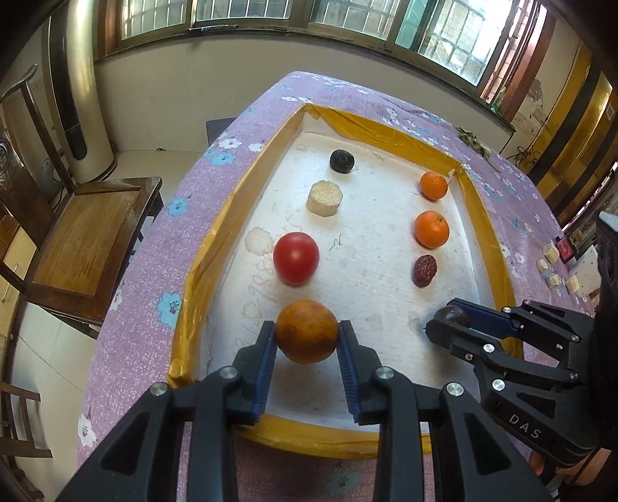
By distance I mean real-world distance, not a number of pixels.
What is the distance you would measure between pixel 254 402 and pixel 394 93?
4.520 feet

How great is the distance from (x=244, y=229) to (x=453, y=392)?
0.544 ft

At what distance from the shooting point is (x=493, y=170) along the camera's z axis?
0.41m

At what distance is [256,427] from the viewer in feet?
0.27

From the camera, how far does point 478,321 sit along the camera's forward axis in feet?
0.43

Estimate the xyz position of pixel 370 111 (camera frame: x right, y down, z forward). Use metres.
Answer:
(0.120, -0.285, 0.359)

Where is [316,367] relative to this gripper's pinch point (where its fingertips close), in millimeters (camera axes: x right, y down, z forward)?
(7, 25, 1)

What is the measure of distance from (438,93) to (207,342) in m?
1.45

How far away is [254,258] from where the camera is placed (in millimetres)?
163

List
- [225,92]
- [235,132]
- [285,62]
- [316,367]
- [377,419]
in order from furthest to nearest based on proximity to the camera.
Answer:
1. [225,92]
2. [285,62]
3. [235,132]
4. [316,367]
5. [377,419]

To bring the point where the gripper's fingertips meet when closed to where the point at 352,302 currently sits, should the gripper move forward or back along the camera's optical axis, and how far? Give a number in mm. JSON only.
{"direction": "forward", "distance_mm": 29}

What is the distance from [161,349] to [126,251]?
453mm

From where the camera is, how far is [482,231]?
0.661 feet

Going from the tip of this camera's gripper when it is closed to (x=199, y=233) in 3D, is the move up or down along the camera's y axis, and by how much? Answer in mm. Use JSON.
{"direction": "up", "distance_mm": 59}

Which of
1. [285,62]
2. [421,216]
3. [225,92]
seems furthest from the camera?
[225,92]

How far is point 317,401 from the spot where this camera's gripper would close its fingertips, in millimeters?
45

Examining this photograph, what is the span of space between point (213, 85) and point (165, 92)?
33.9 cm

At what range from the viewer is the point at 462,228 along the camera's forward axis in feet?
0.77

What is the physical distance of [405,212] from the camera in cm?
22.4

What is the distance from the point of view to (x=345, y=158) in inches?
8.85

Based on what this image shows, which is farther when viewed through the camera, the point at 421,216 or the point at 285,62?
the point at 285,62

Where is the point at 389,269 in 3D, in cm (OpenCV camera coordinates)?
(6.7, 0.3, 18.1)

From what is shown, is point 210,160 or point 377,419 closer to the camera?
point 377,419

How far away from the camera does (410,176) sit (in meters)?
0.27

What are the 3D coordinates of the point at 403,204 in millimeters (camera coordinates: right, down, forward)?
(105, -66, 231)

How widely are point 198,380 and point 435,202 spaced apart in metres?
0.29

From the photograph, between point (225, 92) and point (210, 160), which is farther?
point (225, 92)
